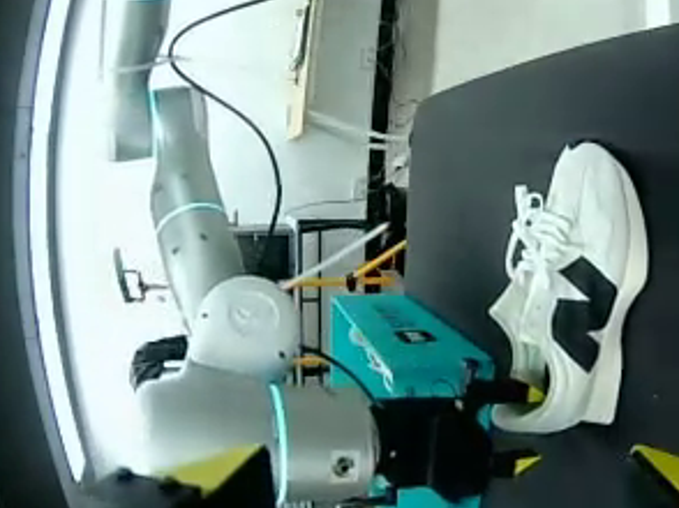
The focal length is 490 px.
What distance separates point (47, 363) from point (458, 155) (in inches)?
128.07

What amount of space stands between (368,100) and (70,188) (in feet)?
7.60

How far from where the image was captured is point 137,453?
31.5 centimetres

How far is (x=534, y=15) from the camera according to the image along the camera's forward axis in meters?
1.75

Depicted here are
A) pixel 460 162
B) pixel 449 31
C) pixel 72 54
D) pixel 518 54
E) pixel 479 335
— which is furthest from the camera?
pixel 72 54

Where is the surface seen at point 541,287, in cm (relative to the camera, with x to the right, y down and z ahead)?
(17.5, 2.9, 39.6)

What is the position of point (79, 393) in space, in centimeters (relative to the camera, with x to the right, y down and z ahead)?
(-208.9, 102.2, 330.9)

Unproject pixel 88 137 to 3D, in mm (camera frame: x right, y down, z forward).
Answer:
(-1829, -826, 3086)

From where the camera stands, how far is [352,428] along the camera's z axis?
14.03 inches

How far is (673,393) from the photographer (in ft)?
1.11

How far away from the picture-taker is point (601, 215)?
38.0 centimetres

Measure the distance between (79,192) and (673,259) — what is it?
3557 millimetres

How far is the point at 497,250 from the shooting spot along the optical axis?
64.7 centimetres

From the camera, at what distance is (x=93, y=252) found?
10.519 ft

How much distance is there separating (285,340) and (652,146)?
14.70 inches

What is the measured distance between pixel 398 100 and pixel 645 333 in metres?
3.22

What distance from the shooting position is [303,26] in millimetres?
2868

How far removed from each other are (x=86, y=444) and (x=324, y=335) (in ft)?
7.26

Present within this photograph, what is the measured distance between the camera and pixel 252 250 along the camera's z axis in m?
3.01

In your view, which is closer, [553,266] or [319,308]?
[553,266]

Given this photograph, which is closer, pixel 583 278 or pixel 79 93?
pixel 583 278

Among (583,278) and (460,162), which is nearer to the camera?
(583,278)

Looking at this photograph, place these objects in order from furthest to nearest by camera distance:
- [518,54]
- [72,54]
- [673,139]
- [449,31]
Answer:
1. [72,54]
2. [449,31]
3. [518,54]
4. [673,139]
